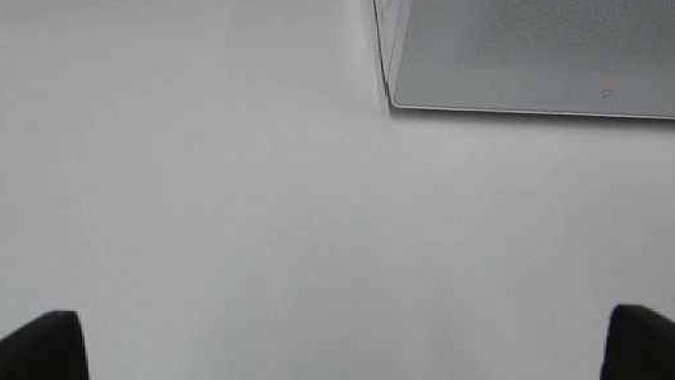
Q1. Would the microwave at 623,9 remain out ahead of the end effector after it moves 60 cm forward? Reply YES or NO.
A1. NO.

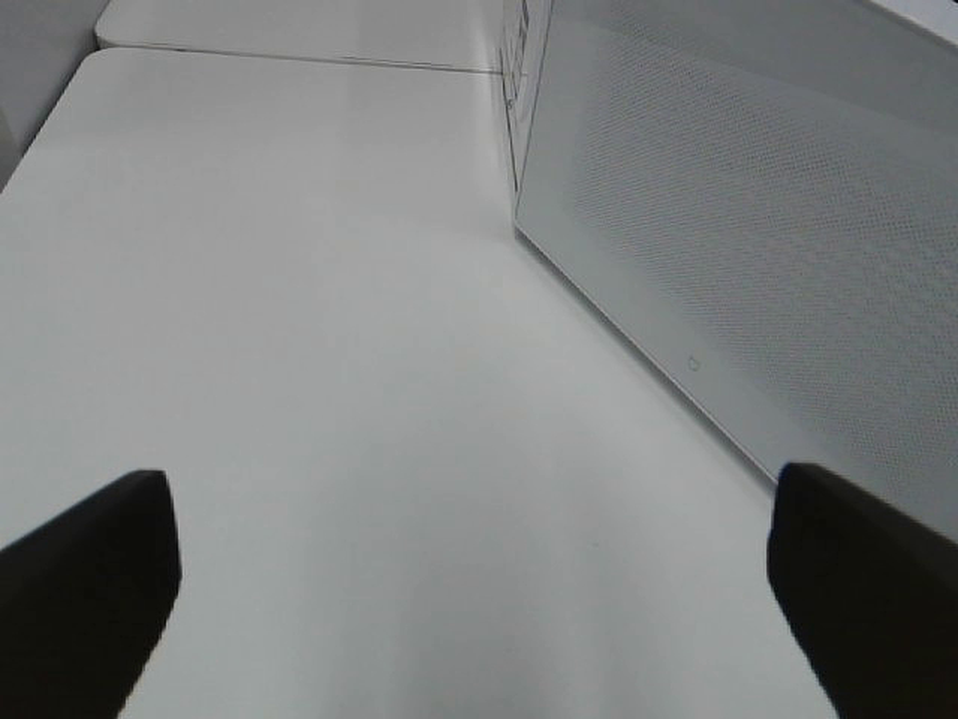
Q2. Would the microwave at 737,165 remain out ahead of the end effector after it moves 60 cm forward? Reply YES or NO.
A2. NO.

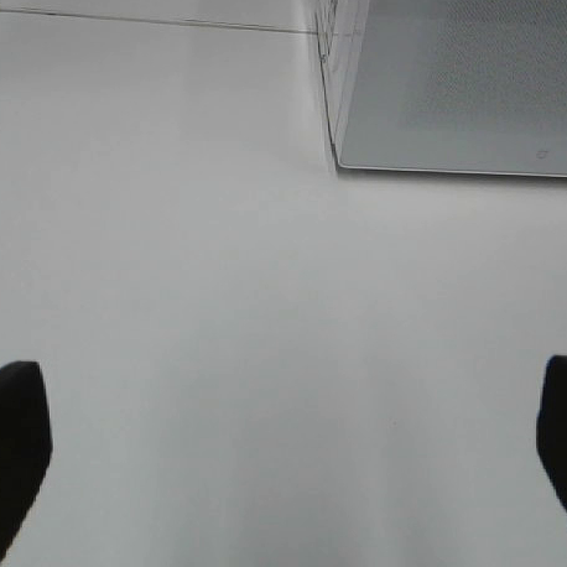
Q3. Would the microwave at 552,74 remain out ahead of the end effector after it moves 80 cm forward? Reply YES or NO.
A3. NO.

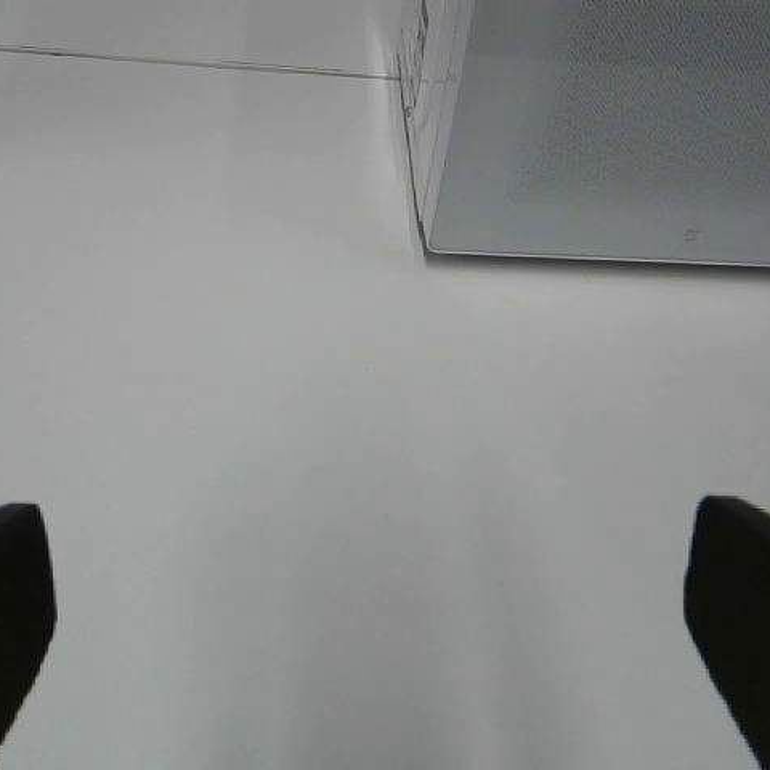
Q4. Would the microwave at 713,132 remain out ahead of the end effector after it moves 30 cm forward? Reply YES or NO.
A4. YES.

